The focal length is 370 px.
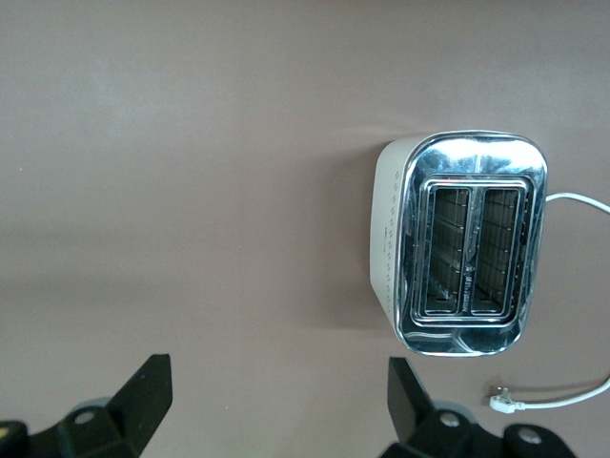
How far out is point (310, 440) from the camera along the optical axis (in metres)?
0.645

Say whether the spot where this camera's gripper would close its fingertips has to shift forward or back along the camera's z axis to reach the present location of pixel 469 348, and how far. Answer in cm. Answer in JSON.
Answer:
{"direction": "forward", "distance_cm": 24.9}

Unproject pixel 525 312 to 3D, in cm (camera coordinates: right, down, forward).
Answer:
(24.5, 9.2, 41.0)

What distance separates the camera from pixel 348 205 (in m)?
0.560

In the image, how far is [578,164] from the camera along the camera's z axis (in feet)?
1.820

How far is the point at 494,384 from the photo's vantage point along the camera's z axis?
0.628 metres

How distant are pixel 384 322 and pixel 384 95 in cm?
35.2

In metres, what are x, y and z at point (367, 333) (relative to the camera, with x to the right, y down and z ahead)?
(0.098, 0.168, 0.604)

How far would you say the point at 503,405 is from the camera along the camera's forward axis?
61.5 centimetres

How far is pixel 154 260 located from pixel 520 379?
641mm

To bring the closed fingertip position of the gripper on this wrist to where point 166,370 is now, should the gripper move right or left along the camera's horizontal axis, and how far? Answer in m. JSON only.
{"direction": "left", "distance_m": 0.048}

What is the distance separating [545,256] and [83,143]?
72.8 centimetres

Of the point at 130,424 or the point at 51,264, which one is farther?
the point at 51,264

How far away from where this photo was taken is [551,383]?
2.067 feet

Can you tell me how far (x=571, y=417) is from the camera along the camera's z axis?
644 mm

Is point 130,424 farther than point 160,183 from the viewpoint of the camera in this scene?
No

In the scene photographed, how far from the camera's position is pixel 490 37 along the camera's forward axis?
51.6cm

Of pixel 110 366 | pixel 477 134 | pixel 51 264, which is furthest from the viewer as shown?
pixel 110 366

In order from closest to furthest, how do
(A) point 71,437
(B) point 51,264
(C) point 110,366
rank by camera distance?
(A) point 71,437 → (B) point 51,264 → (C) point 110,366

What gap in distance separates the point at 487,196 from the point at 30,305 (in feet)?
2.254

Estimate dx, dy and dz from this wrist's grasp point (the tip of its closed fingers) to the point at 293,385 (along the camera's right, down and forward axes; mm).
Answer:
(-13, 203, 458)

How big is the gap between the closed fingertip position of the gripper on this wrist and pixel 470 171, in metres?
0.300

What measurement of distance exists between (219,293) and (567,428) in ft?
2.146

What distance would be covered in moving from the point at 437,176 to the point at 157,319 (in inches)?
18.70

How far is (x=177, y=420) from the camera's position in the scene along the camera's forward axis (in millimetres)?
630

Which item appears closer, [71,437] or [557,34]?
[71,437]

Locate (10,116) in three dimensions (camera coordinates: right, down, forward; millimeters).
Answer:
(-425, -163, 524)
